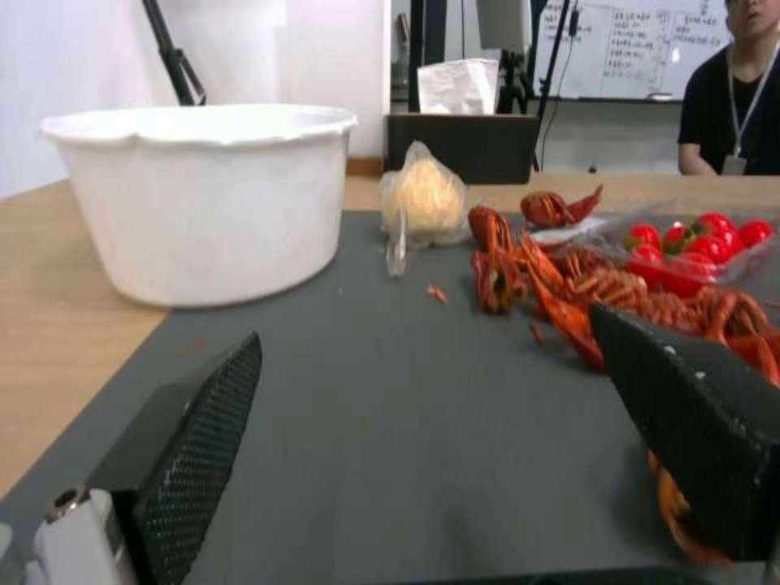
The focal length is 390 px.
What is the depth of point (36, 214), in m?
0.445
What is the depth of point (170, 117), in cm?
37.8
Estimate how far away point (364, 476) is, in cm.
16.5
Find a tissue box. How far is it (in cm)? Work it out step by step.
Position in the image: (488, 149)
Opposite edges: (385, 148), (534, 149)
Apparent size = √((534 − 385)² + (149 − 148)²) = 149 px
True size ≈ 23.2 cm
Distance from the camera = focal length × true size ÷ apparent size = 390 × 23.2 ÷ 149 = 60.7 cm
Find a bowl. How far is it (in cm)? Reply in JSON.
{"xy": [210, 204], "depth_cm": 24.2}
